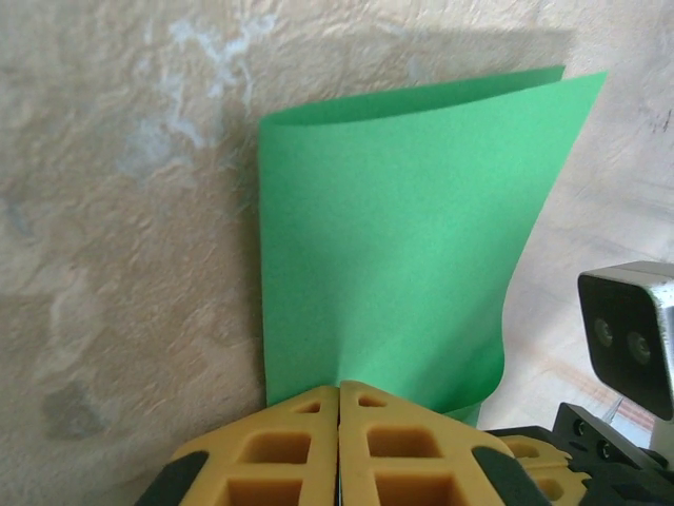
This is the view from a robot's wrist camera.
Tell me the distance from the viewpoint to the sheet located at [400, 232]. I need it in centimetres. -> roughly 8.5 cm
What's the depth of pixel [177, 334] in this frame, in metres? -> roughly 0.064 m
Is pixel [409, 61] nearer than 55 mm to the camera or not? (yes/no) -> no
